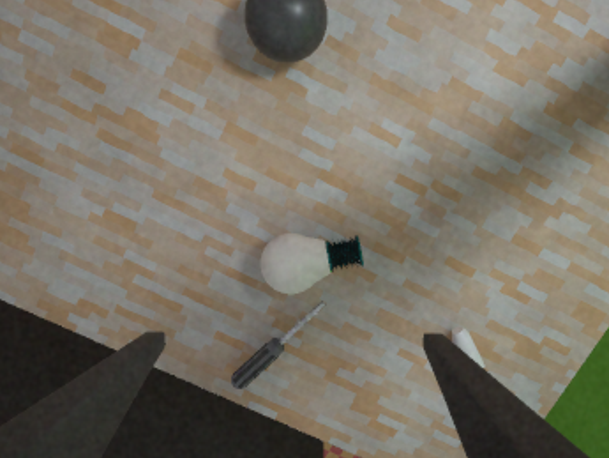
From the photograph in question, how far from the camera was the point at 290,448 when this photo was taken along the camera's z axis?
85.7 cm

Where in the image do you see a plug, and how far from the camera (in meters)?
(466,343), 0.336 meters

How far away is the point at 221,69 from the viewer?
31.3cm

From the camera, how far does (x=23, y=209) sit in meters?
0.34

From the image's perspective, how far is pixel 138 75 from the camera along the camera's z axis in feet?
1.04

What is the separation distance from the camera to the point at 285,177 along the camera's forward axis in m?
0.33

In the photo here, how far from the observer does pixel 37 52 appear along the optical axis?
31.5cm

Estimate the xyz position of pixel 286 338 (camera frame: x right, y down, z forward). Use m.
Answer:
(-0.014, 0.094, 0.346)

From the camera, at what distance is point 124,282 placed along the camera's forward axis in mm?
351

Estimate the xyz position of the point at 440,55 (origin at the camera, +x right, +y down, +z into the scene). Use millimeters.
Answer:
(104, -132, 304)

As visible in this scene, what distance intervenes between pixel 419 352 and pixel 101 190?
0.30 m

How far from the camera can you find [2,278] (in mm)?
355

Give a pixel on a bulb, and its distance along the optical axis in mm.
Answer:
(304, 260), 297 mm

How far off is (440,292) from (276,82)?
22.0cm

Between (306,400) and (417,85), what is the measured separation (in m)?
0.29

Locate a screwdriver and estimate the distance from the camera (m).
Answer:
(267,354), 0.345 m

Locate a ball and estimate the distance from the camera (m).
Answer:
(285, 16), 0.251 m
